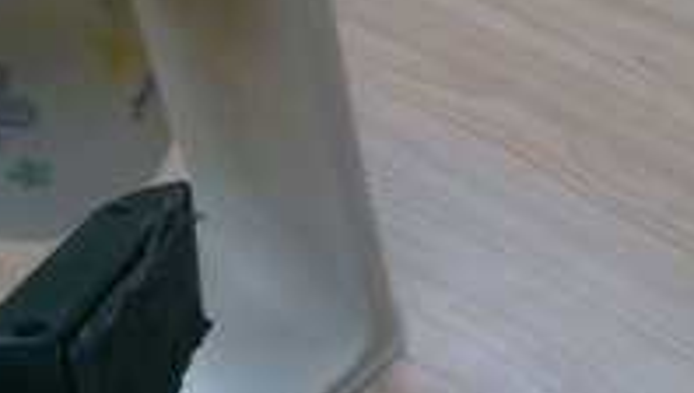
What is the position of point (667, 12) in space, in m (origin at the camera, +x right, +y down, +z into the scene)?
(0.159, -0.091, 0.363)

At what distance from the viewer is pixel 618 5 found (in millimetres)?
372

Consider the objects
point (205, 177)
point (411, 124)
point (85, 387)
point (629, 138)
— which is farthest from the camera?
point (411, 124)

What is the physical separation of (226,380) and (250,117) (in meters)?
0.091

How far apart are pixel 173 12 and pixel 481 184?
15.0 centimetres

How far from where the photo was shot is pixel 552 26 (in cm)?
36.9

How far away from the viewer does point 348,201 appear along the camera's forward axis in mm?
206

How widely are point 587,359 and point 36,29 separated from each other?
190 mm

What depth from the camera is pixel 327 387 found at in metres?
0.242

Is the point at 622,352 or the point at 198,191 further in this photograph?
the point at 198,191

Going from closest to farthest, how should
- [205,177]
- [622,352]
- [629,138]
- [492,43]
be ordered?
[622,352], [205,177], [629,138], [492,43]

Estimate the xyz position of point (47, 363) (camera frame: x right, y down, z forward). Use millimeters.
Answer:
(-25, 14, 67)

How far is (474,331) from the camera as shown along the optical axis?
0.260 meters

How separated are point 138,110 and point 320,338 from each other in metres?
0.108

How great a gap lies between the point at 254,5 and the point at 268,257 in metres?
0.120

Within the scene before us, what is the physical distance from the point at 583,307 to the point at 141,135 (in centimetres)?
16.0

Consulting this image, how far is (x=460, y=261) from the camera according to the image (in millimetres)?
281

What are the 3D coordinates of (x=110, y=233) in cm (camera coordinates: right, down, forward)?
(-2.6, 0.4, 8.7)

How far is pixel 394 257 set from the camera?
0.943 ft

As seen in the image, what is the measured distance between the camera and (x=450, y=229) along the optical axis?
11.49 inches

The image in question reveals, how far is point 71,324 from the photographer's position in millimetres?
70

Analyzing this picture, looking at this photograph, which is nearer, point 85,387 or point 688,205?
point 85,387
